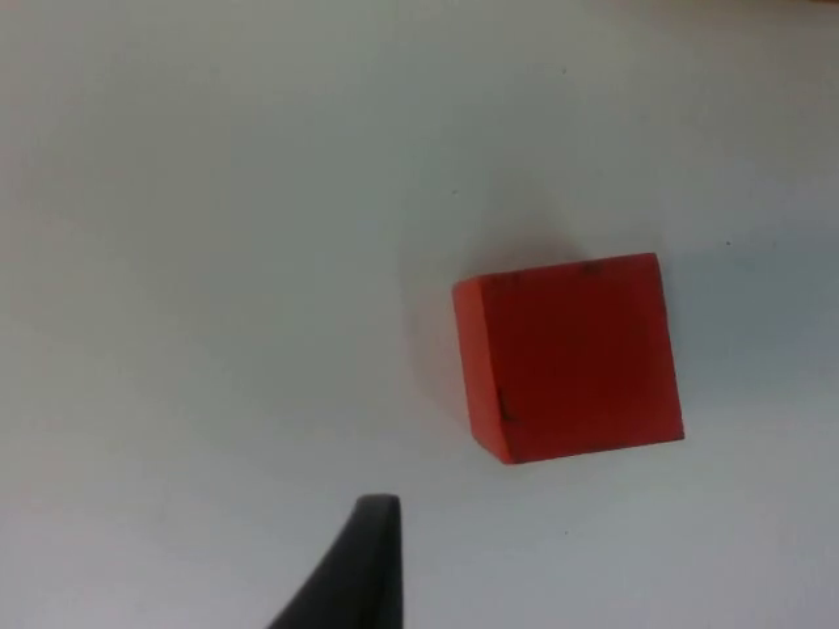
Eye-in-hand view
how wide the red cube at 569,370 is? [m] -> It measures about 0.060 m.
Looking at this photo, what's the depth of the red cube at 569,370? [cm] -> The depth is 20.7 cm.
